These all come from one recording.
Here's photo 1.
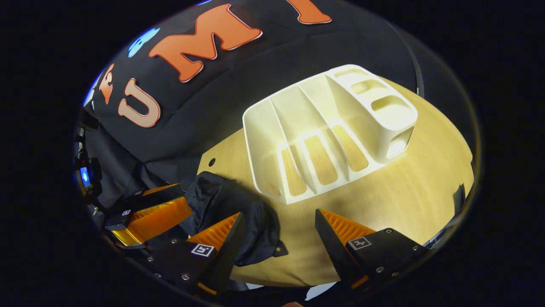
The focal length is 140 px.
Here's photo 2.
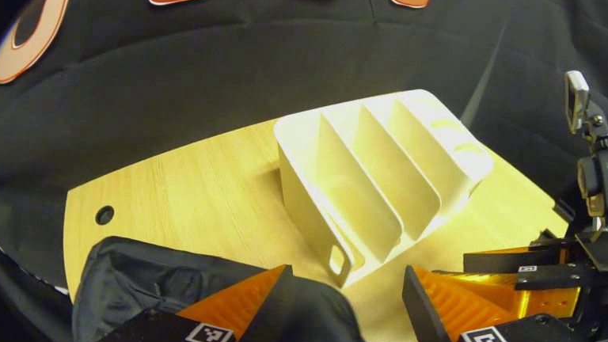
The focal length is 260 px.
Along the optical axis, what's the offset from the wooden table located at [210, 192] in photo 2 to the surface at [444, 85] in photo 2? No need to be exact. 31 centimeters more distance.
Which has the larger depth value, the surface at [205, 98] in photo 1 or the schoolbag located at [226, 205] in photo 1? The surface at [205, 98] in photo 1 is the farther one.
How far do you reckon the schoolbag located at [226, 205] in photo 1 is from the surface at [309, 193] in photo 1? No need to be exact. Roughly 22 centimeters in a straight line.
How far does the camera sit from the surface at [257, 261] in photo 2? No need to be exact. Roughly 39 centimeters.
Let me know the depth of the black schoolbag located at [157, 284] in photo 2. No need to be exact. Roughly 31 centimeters.
